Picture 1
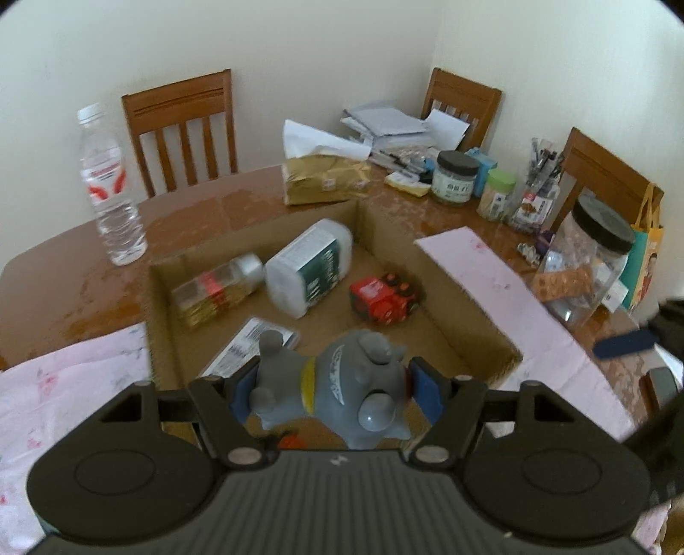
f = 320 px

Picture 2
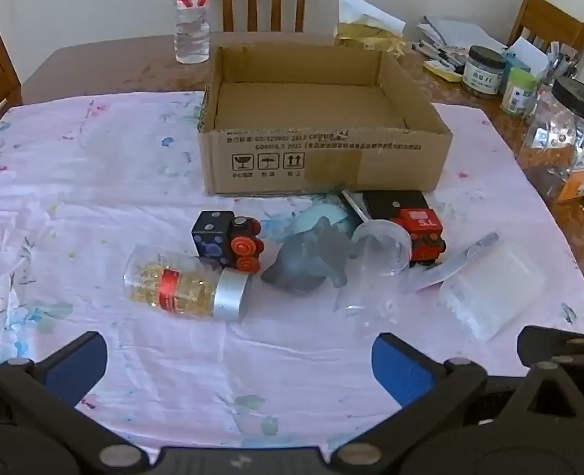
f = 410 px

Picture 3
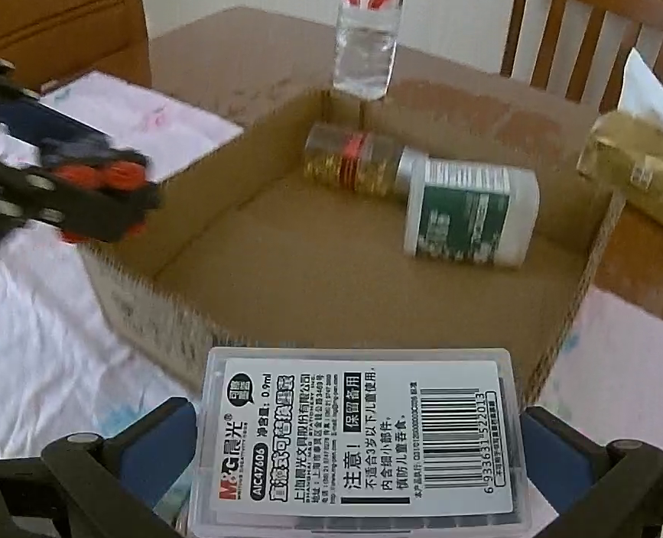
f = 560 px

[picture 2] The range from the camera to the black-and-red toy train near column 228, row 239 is 313 mm.
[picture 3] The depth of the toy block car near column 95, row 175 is 213 mm.
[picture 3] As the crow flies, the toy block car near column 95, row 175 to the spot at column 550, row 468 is 192 mm.
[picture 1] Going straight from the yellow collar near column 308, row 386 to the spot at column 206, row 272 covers 197 mm.
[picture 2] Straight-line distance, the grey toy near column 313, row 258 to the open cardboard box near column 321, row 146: 135 mm.
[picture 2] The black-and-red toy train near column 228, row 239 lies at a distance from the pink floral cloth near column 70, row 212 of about 189 mm.
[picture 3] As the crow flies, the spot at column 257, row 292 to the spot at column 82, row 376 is 125 mm.
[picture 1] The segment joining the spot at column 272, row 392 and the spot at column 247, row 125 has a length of 1195 mm.
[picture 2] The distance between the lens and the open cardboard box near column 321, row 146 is 375 mm.
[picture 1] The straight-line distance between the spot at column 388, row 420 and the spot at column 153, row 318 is 211 mm.
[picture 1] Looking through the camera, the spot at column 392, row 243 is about 332 mm away.
